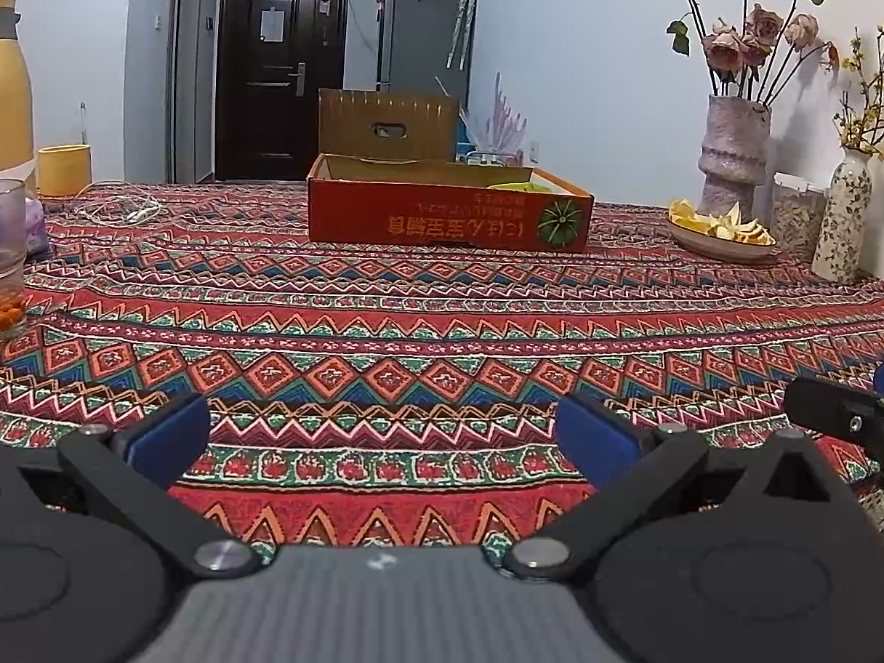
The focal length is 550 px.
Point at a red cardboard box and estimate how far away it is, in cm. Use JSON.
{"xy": [358, 201], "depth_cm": 58.3}
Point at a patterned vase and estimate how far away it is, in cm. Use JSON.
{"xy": [733, 164], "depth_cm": 79.2}
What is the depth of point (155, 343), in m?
0.34
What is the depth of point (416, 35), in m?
3.11
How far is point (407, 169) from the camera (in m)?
0.80
